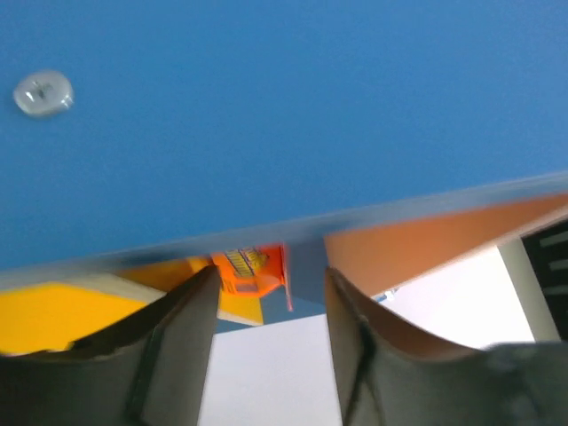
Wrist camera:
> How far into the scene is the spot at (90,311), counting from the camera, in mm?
292
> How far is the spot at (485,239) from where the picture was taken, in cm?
14.6
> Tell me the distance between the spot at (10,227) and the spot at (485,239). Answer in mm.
160
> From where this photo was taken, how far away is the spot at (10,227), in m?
0.069
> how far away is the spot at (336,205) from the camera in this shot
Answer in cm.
6.8
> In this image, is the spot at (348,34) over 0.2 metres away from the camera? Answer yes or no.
no
